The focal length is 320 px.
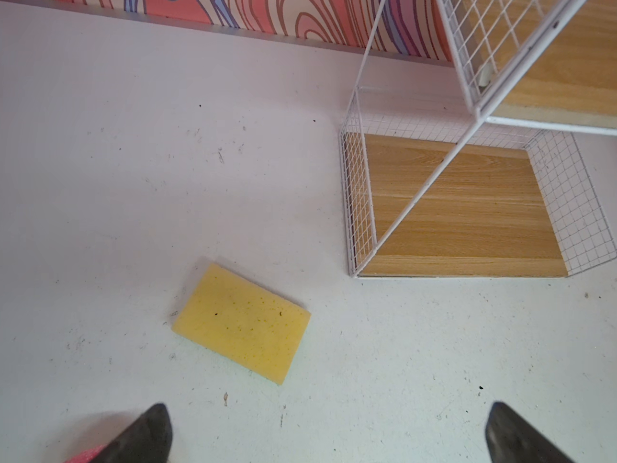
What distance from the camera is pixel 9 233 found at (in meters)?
0.337

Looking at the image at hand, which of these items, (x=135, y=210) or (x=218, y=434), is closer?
(x=218, y=434)

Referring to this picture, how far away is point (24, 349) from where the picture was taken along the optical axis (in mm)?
298

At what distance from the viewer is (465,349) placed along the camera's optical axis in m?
0.352

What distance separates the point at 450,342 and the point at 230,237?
0.273 m

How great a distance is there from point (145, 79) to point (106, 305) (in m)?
0.282

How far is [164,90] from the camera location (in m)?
0.438

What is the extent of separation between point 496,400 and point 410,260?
0.552 ft

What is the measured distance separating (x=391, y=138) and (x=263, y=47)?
0.237 m

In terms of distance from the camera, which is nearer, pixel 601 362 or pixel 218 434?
pixel 218 434

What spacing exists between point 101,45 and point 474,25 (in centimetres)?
48.0

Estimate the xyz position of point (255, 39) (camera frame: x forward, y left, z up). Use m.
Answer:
(0.505, 0.079, 0.274)

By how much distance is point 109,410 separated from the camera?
11.33 inches

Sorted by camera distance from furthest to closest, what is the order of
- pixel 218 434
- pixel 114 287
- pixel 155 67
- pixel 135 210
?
pixel 155 67
pixel 135 210
pixel 114 287
pixel 218 434

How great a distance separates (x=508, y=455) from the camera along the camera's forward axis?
0.080 metres

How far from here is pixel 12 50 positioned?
428mm

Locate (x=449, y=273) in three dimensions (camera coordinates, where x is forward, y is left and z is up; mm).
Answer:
(374, -170, -48)

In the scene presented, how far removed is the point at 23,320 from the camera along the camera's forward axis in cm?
30.7

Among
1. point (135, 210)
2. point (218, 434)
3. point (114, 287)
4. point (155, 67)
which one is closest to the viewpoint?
point (218, 434)

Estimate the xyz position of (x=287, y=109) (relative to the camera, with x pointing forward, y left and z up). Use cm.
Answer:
(45.7, 2.8, 15.9)

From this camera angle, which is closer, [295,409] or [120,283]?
[295,409]

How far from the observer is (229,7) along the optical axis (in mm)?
505

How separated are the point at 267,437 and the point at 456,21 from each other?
0.335 metres
